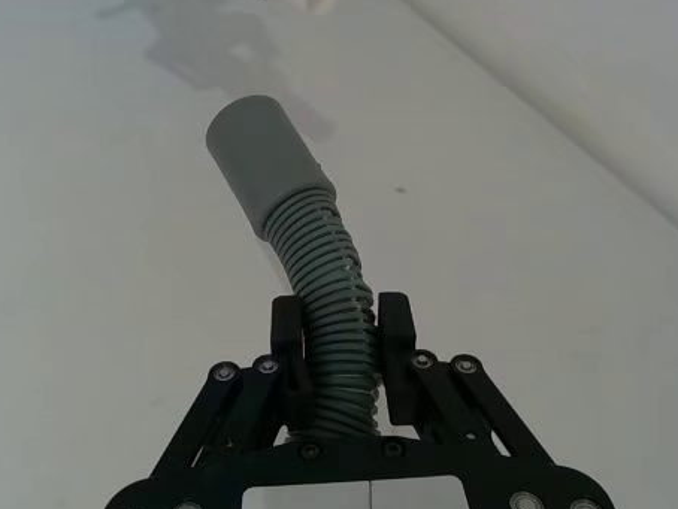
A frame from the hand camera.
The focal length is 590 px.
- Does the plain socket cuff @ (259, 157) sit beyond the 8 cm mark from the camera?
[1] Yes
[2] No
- 1
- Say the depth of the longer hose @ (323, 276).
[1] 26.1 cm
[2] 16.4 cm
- 2
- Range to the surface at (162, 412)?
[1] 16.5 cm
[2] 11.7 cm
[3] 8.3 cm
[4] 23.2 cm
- 4
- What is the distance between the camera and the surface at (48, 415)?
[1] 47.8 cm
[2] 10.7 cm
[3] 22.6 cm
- 3
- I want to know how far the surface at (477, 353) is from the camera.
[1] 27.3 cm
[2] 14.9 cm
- 1
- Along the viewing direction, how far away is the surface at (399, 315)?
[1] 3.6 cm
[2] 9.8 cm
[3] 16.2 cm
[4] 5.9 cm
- 3
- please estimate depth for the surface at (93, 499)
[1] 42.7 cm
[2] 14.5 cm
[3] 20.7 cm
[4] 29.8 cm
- 3
